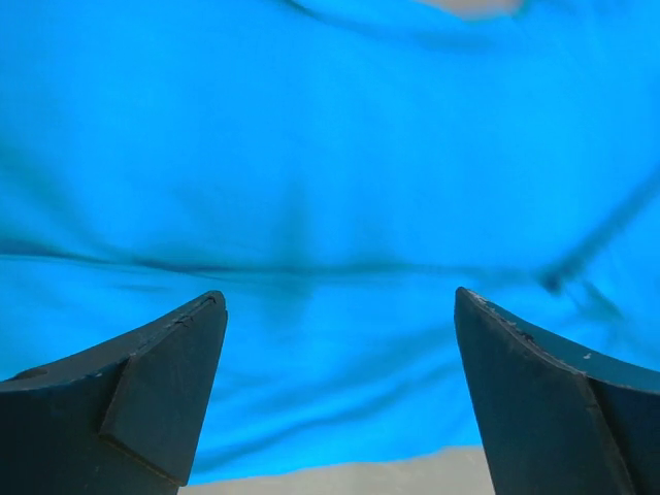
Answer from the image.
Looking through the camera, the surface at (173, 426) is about 104 millimetres away.
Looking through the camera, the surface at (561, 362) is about 80 millimetres away.
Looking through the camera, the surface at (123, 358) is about 84 millimetres away.
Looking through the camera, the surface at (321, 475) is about 244 millimetres away.
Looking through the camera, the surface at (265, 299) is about 231 millimetres away.
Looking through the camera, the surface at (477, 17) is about 274 millimetres away.
